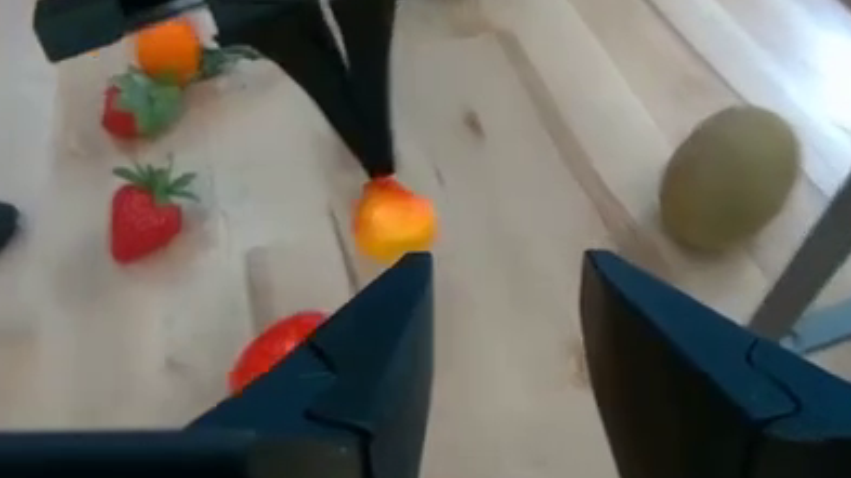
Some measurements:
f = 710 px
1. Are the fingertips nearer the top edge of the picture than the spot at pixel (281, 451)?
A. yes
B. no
A. yes
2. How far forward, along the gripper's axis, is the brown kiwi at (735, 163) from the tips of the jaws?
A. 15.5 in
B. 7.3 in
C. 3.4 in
B. 7.3 in
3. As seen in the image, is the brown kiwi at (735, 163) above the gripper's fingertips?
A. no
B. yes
B. yes
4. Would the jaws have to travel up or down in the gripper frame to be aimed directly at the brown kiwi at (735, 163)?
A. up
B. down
B. down
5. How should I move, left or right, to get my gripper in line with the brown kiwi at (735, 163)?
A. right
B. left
A. right
